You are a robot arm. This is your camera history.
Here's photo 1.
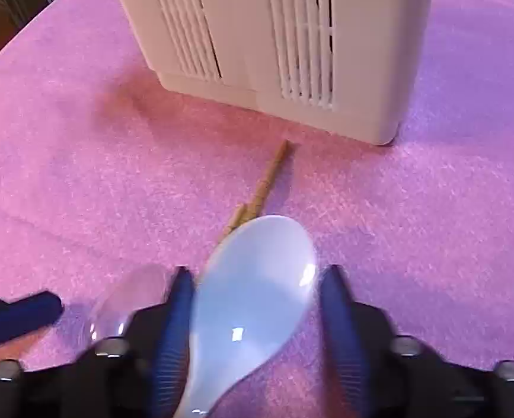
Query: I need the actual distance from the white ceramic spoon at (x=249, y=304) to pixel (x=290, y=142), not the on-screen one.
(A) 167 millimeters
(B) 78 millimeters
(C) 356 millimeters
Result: B
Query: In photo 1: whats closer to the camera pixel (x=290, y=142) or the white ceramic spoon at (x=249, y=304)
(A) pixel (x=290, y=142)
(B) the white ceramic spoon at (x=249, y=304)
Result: B
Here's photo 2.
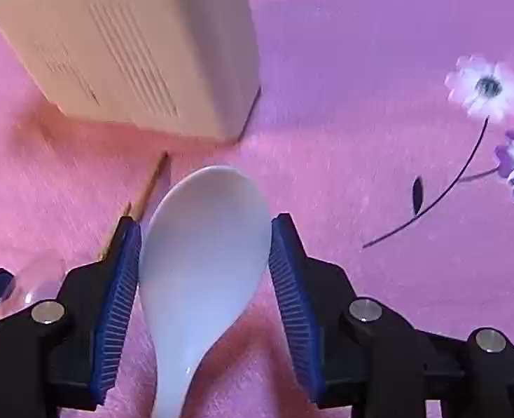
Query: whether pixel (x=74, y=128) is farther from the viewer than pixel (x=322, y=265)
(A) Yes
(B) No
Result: A
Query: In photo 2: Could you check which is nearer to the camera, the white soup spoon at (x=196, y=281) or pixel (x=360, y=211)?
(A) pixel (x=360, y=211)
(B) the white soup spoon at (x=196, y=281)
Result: B
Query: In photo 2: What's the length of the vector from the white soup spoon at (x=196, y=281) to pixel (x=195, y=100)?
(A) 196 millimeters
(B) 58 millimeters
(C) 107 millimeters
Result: C
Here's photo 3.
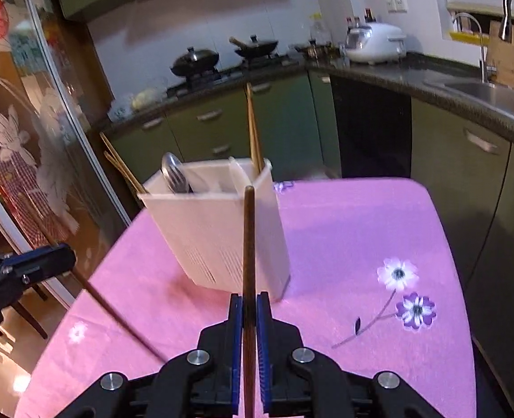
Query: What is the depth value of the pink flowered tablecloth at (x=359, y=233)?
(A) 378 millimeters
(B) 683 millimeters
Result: A
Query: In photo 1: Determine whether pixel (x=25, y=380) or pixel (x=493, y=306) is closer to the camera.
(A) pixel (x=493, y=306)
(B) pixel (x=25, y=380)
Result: B
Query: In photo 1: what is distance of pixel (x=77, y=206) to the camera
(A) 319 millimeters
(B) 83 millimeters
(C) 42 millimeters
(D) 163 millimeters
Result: D
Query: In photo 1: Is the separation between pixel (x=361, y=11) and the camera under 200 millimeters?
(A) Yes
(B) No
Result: A
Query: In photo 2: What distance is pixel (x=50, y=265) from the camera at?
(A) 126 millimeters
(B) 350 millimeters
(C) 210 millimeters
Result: C
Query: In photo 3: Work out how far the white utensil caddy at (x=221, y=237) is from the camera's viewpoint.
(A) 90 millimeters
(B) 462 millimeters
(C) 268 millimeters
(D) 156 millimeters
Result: C
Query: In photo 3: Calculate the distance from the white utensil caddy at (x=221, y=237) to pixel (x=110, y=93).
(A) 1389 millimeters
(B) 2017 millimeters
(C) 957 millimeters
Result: B
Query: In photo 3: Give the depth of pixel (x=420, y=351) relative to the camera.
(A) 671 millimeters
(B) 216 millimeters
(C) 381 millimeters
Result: B
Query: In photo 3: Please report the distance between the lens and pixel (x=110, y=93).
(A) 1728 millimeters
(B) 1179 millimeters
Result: A
